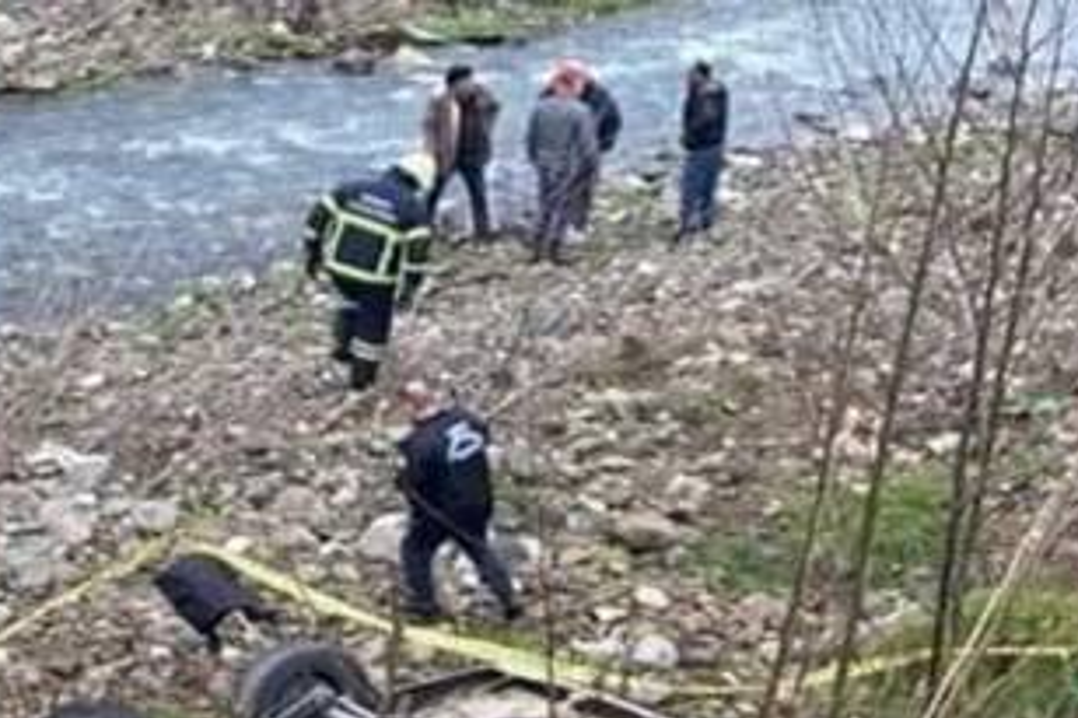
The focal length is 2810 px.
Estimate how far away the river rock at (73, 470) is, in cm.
1153.9
